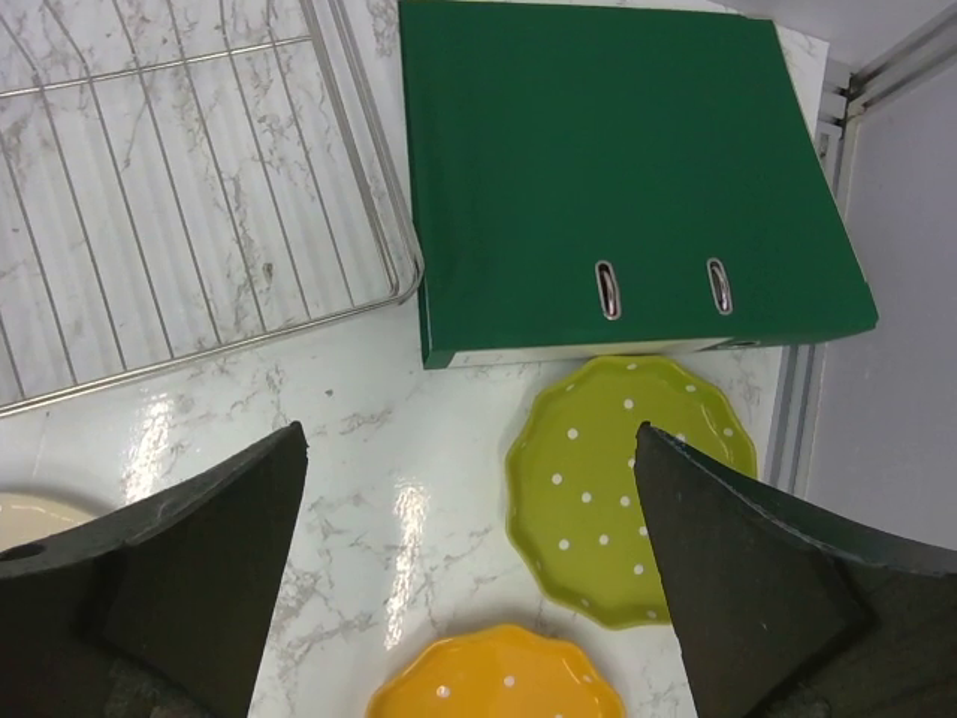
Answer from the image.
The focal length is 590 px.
The left/right gap between the gripper fingers and the orange dotted plate located at (503, 672) measures 2.1 centimetres right.
Along where the gripper points, the separation between its tips and the green plate located at (576, 522) is 10.4 centimetres.
For the fingers to line up with the green plate located at (576, 522), the hand should shift 7.6 centimetres right.
Along the gripper's pointing direction, the orange dotted plate located at (503, 672) lies ahead of the fingertips by 1.6 centimetres.
